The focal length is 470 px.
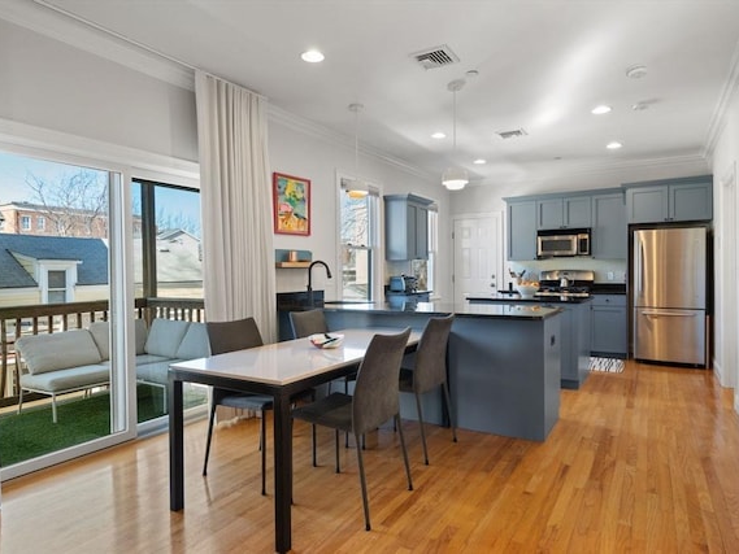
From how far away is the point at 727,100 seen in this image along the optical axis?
4150mm

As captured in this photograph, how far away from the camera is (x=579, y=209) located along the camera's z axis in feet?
22.4

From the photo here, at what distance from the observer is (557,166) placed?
709cm

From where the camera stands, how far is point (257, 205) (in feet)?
13.7

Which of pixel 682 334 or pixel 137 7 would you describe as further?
pixel 682 334

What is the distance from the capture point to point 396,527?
2235 millimetres

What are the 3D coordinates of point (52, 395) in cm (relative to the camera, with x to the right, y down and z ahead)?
(-208, 78, 315)

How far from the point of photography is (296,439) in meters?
3.47

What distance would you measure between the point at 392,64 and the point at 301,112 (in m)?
1.38

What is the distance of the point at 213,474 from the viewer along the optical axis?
2.89 m

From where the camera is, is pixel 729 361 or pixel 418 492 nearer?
pixel 418 492

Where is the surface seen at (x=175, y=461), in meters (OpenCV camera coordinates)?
(-1.00, 0.95, 2.46)

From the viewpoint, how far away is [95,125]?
3.20 m

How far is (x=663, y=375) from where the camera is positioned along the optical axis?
5261 millimetres

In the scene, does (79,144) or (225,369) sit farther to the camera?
(79,144)

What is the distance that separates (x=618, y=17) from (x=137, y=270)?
3739 millimetres

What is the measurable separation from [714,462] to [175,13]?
4.35 metres

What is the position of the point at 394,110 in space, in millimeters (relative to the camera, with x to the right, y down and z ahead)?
(248, -1647, 4623)

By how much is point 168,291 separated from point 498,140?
4.10 meters

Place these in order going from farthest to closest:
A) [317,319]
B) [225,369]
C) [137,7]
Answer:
1. [317,319]
2. [137,7]
3. [225,369]

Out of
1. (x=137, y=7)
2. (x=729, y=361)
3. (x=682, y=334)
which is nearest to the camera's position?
(x=137, y=7)

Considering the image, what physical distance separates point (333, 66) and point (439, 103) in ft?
3.94

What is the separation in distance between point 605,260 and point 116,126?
6435 millimetres
